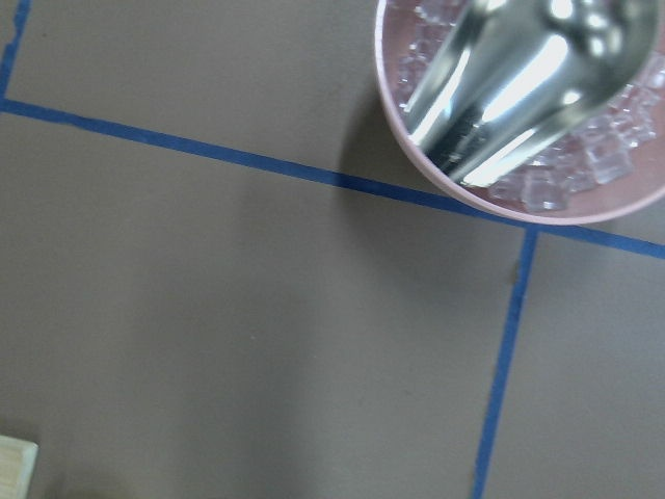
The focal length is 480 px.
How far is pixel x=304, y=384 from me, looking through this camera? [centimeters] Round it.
34
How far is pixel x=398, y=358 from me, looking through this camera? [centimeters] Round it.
35
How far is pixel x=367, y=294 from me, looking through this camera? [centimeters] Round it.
35
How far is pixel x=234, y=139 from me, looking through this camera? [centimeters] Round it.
35
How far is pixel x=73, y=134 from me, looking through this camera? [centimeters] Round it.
35
